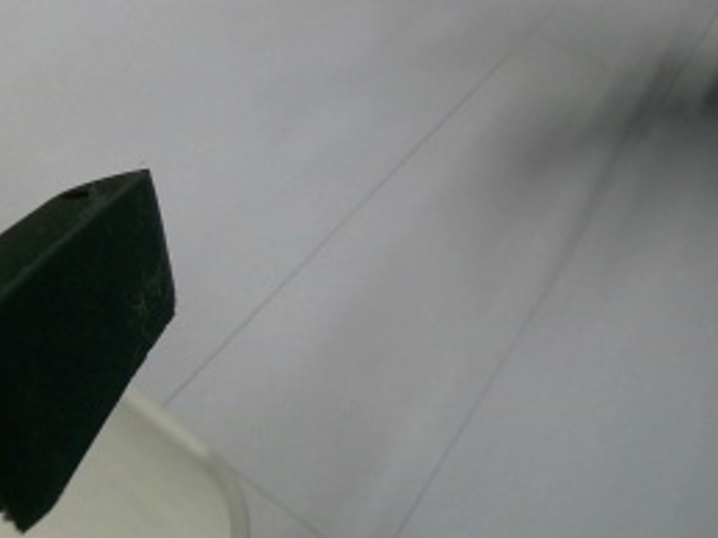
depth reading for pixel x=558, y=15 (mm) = 376
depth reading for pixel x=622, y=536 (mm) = 198
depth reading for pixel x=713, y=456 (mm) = 214
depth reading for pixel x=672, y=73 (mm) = 348
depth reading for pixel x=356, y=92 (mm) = 323
